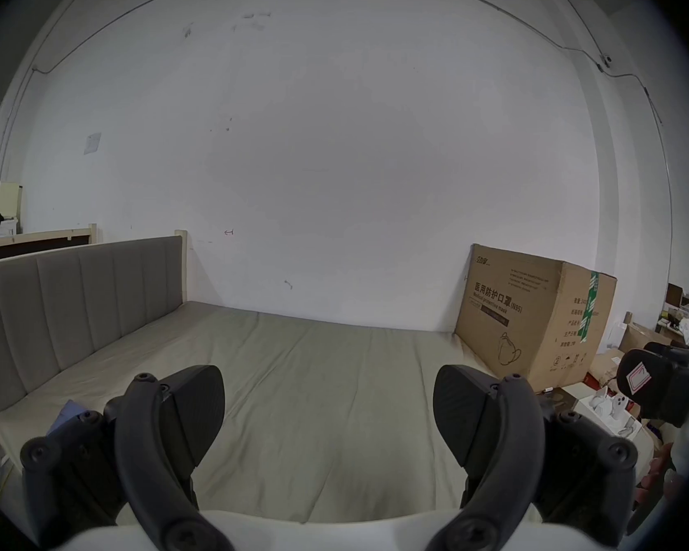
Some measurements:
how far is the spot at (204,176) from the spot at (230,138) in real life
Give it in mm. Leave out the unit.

238

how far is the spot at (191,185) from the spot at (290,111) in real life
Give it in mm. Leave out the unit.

645

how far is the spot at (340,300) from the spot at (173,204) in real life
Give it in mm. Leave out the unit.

1054

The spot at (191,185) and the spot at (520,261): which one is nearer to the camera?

spot at (520,261)

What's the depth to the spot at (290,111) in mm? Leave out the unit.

962

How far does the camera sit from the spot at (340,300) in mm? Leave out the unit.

1164

